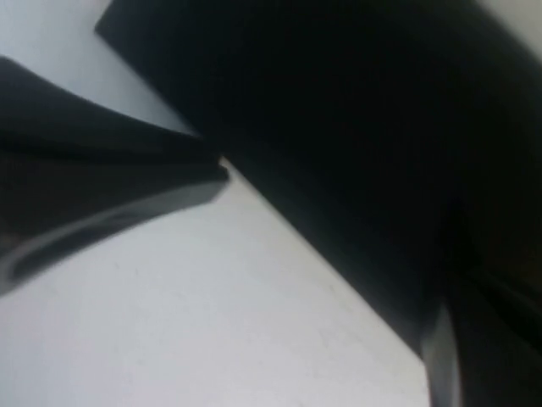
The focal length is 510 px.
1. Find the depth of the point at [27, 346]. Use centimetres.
~25.4 centimetres
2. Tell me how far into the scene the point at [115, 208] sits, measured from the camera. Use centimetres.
~13.1 centimetres
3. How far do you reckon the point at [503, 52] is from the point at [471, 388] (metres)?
~0.102 metres
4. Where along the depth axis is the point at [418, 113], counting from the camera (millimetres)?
~150 millimetres
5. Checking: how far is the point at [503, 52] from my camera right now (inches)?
~5.4 inches
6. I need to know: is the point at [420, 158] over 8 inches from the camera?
No
